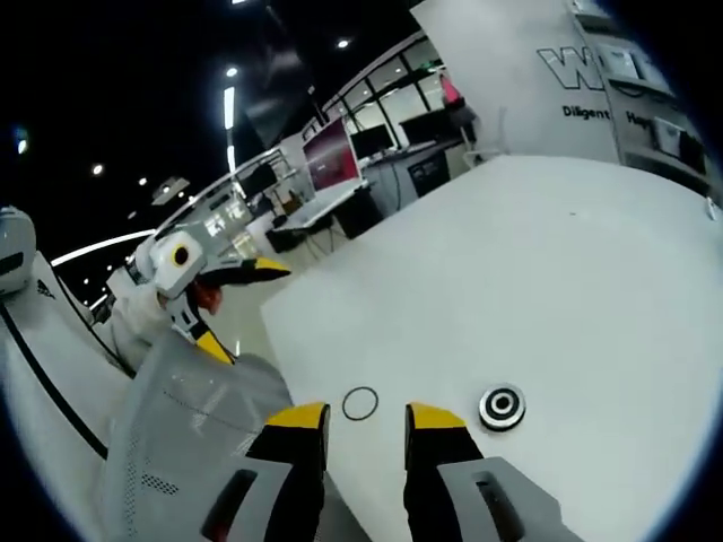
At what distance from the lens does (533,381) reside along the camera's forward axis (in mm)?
175

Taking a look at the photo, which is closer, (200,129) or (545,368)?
(545,368)

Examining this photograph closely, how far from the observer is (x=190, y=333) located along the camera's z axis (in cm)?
20.9

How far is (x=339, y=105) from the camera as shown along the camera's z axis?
3855 millimetres

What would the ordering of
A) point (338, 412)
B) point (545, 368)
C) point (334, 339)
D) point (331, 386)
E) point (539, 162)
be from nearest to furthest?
point (545, 368) < point (338, 412) < point (331, 386) < point (334, 339) < point (539, 162)

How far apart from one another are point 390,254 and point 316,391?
1.042 ft

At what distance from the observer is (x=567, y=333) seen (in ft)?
0.614

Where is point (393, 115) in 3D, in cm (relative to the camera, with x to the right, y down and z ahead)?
(50.3, -294.1, 327.8)

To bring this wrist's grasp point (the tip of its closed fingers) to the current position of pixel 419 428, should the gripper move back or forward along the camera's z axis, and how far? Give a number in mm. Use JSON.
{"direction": "back", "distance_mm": 43}

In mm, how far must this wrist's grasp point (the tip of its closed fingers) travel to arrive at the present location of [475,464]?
80

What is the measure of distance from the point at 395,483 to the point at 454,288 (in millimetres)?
266

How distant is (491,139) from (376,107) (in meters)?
2.712

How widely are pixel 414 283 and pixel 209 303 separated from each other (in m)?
0.316

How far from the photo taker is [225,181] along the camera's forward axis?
4304 millimetres

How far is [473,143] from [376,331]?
98.01 inches

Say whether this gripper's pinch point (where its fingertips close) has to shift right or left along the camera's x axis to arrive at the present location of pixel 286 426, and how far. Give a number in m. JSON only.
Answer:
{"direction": "left", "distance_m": 0.035}

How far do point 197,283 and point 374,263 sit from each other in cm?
33.7

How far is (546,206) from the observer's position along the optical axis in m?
0.391

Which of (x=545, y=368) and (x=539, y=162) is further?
(x=539, y=162)

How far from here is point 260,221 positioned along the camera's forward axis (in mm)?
3473

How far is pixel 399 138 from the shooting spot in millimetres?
3573

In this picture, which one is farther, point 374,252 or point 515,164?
point 515,164

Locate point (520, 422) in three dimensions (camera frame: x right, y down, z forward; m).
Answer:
(0.137, 0.119, 0.152)

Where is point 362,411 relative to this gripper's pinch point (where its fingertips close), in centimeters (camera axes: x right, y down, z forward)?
(-0.6, 7.3, 11.1)

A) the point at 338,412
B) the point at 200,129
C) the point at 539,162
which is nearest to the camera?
the point at 338,412

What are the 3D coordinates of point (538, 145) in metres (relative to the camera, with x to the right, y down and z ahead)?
(1.299, -1.068, 1.182)

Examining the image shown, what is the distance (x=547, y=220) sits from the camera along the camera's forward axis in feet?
1.154
